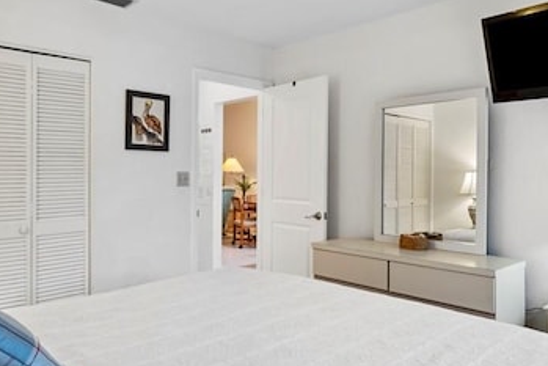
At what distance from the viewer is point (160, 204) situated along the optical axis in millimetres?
3584

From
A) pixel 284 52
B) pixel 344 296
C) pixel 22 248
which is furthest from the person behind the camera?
pixel 284 52

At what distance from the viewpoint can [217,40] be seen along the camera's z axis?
3.95 metres

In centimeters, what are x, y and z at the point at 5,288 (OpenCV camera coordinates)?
(-169, 66, 279)

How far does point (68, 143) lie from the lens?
120 inches

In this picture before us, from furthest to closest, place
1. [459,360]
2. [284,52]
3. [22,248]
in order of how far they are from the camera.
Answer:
[284,52], [22,248], [459,360]

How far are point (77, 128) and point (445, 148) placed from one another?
8.39 ft

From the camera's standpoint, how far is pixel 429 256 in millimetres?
3020

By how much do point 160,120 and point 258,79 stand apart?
118 cm

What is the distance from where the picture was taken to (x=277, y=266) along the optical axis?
4.22m

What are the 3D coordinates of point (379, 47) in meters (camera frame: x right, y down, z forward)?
(0.82, -1.07, 3.64)

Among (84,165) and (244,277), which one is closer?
(244,277)

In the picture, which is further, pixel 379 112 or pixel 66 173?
pixel 379 112

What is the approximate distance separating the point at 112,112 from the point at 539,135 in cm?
283

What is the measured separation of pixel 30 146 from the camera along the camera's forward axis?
9.42ft

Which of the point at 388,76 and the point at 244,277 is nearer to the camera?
the point at 244,277

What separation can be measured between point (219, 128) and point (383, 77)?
2.40 m

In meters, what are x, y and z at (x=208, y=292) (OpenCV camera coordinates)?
(-0.31, 0.51, 2.14)

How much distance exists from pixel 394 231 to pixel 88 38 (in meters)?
2.66

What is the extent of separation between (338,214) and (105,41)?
231 centimetres

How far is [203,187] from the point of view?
17.0ft

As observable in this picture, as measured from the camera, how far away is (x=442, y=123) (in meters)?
3.26

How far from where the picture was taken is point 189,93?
3737mm
